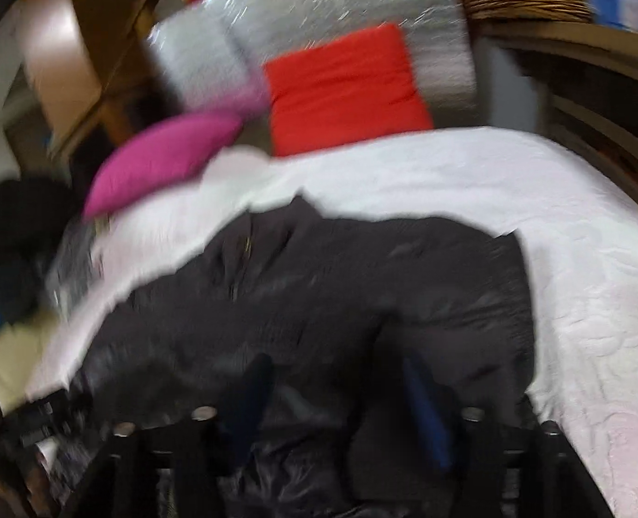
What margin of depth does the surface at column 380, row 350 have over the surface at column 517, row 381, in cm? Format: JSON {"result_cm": 4.3}
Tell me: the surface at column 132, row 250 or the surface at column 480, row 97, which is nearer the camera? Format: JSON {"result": "surface at column 132, row 250"}
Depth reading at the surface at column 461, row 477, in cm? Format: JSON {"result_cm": 4.5}
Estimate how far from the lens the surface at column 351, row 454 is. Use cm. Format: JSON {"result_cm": 10.8}
